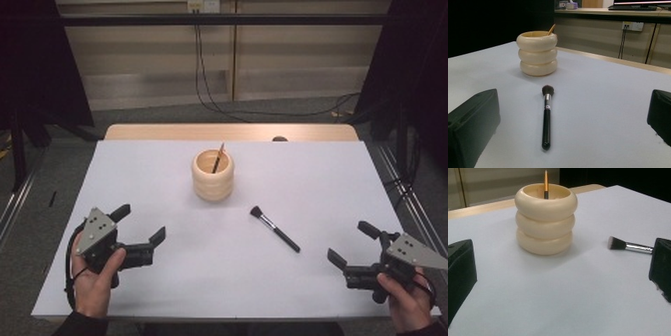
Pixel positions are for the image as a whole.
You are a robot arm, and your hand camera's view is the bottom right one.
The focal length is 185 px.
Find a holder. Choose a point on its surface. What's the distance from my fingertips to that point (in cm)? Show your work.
Where the fingertips would meet: at (560, 245), depth: about 11.4 cm
Holder: at (546, 218), depth: about 27.2 cm
Forward = object depth - fingertip depth = 27.2 - 11.4 = 15.8 cm
Right of the fingertips: about -0.7 cm
Down from the fingertips: about -2.9 cm
Total distance = sqrt(forward^2 + right^2 + down^2) = sqrt(15.8^2 + (-0.7)^2 + (-2.9)^2) = 16.1 cm
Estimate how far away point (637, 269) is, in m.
0.30
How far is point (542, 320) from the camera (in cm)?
21.3
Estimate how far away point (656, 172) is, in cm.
104.7
